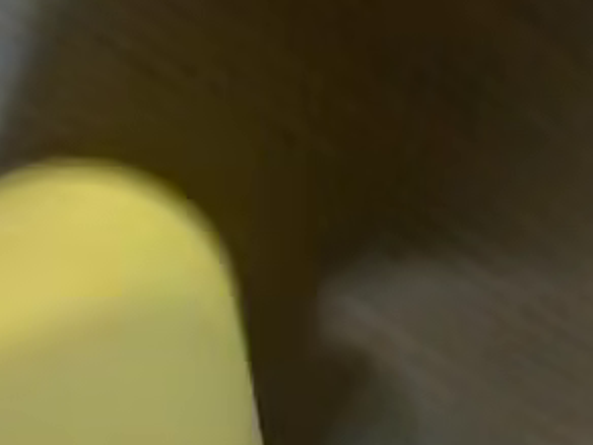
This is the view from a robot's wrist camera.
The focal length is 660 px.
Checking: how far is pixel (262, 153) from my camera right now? 11.9 centimetres
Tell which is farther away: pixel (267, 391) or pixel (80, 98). pixel (267, 391)
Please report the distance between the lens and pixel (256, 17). 10.9 centimetres
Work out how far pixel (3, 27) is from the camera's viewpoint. 11.0 centimetres
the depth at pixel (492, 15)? 10.9 centimetres
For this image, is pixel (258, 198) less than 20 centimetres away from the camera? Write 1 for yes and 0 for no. 1
